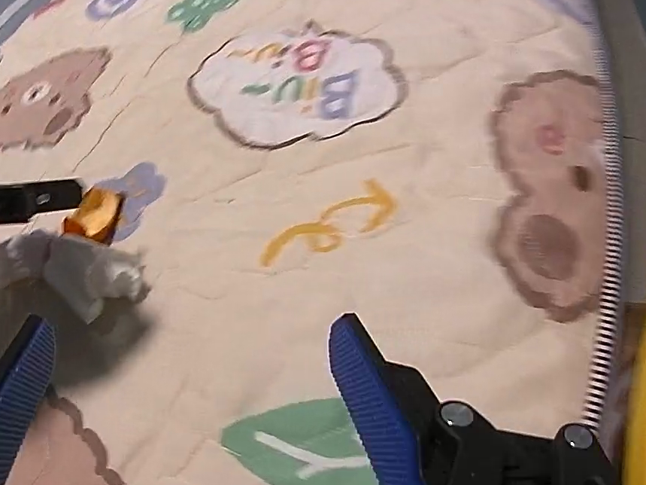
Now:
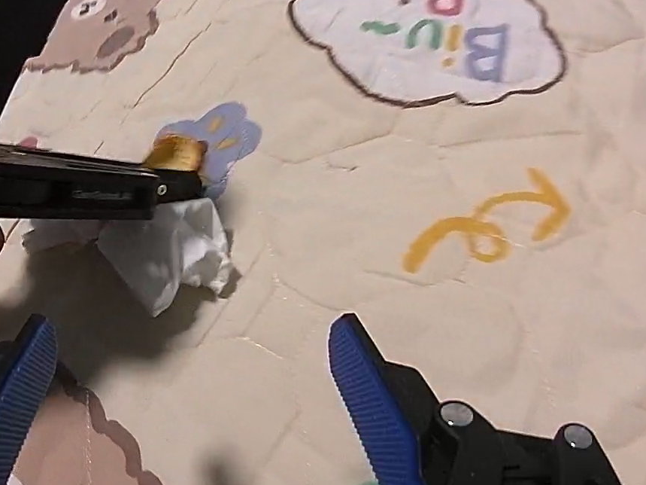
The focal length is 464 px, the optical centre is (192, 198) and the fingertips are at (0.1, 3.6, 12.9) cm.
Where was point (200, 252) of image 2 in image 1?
[117, 273]
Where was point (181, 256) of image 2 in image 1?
[104, 278]
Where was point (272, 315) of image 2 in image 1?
[170, 309]
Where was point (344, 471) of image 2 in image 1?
[226, 412]
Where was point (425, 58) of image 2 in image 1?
[288, 108]
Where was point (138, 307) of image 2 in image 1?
[76, 318]
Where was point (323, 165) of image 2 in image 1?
[210, 200]
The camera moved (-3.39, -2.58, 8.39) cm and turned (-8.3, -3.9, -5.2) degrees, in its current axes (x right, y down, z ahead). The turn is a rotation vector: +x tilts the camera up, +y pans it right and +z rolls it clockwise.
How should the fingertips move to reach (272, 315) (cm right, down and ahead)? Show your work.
In image 1: (170, 309)
Lens distortion: small
Without the rotation = (170, 309) rotated by (8.3, 3.9, 5.2) degrees = (195, 239)
Disparity in x = 195 - 272 = -77 px
Pixels from centre = 195 - 192 = 3 px
Depth = (focal length * move right - pixels from centre * move ahead) / disparity = (464 * (-3.39) - 3 * 8.39) / (-77) = (-1572.96 - 25.17) / (-77) = -1598.13 / (-77) = 20.8 cm
Right of the camera ≈ 3.7 cm
Down from the camera ≈ 5.4 cm
From the fingertips = (right, down, depth) - fingertips = (3.7, 5.4, 20.8) - (0.1, 3.6, 12.9) = (3.6, 1.8, 7.9) cm
Would closing now pinch that exact spot? no
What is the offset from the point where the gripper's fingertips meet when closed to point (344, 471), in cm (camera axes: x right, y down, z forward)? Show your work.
In image 1: (226, 412)
Lens distortion: too large to triangulate
Estimated depth ≈ 14.6 cm
Right of the camera ≈ 5.8 cm
Down from the camera ≈ 10.3 cm
From the fingertips = (right, down, depth) - fingertips = (5.8, 10.3, 14.6) - (0.1, 3.6, 12.9) = (5.7, 6.7, 1.7) cm
Would closing now pinch that exact spot? no
